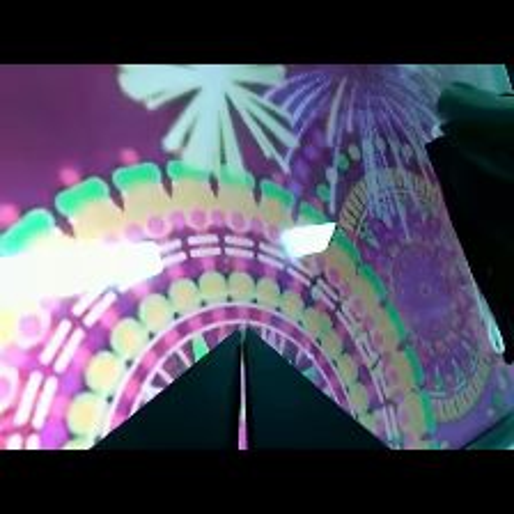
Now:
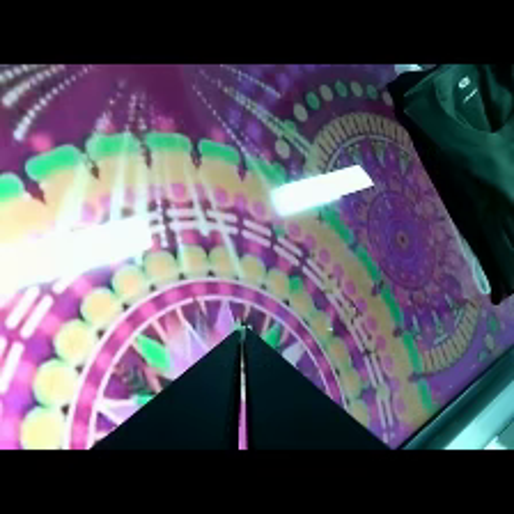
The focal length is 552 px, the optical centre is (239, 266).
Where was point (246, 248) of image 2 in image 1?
[285, 285]
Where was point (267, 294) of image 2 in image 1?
[299, 328]
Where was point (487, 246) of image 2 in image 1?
[505, 307]
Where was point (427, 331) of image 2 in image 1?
[443, 382]
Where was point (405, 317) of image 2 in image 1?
[422, 367]
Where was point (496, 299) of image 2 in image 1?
[509, 358]
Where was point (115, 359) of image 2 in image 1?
[161, 376]
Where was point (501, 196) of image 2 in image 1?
out of view
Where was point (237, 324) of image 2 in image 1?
hidden
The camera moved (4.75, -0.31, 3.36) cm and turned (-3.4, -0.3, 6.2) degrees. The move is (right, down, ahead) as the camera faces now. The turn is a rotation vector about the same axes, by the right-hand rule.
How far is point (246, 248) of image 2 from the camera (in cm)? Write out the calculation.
In image 1: (285, 285)
Lens distortion: small
Corrected for the turn = (285, 285) rotated by (3.4, 0.3, -6.2) degrees = (288, 247)
Disparity in x = 288 - 246 = 42 px
Pixels from centre = 288 - 239 = 49 px
Depth = (focal length · move right - pixels from centre · move ahead) / disparity = (552 · 4.75 - 49 · 3.36) / 42 = (2622 - 164.64) / 42 = 2457.36 / 42 = 58.5 cm
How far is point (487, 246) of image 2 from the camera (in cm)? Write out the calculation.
In image 1: (505, 307)
Lens distortion: small
Corrected for the turn = (505, 307) rotated by (3.4, 0.3, -6.2) degrees = (509, 245)
Disparity in x = 509 - 487 = 22 px
Pixels from centre = 509 - 239 = 270 px
Depth = (focal length · move right - pixels from centre · move ahead) / disparity = (552 · 4.75 - 270 · 3.36) / 22 = (2622 - 907.2) / 22 = 1714.8 / 22 = 77.9 cm
